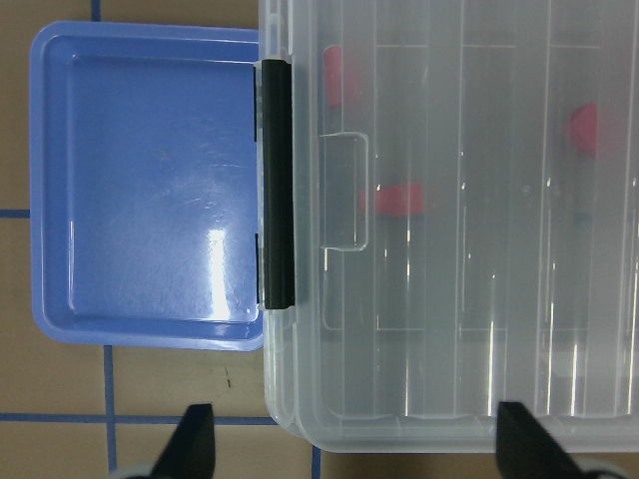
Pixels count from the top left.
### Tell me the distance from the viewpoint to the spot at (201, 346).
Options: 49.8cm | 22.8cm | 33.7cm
49.8cm

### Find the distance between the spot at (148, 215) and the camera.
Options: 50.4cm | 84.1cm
50.4cm

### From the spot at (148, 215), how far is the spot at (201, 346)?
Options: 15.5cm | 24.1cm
15.5cm

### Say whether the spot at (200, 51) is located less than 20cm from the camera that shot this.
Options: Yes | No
No

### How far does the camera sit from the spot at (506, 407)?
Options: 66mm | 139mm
139mm

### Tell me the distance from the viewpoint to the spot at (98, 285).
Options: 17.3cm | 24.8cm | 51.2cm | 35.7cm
51.2cm

